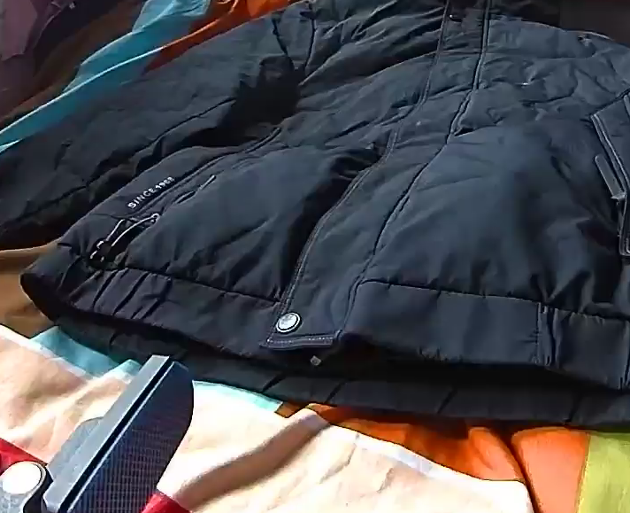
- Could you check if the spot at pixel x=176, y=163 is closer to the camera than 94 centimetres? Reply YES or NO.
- YES
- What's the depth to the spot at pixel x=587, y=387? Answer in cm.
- It's 23.1 centimetres away.
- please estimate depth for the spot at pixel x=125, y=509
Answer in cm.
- Close to 8.7 centimetres.
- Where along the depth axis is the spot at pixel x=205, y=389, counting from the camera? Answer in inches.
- It's about 12.1 inches away.
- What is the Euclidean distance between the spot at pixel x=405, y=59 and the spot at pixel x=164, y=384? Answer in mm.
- They're about 595 millimetres apart.
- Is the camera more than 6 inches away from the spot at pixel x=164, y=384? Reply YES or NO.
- NO
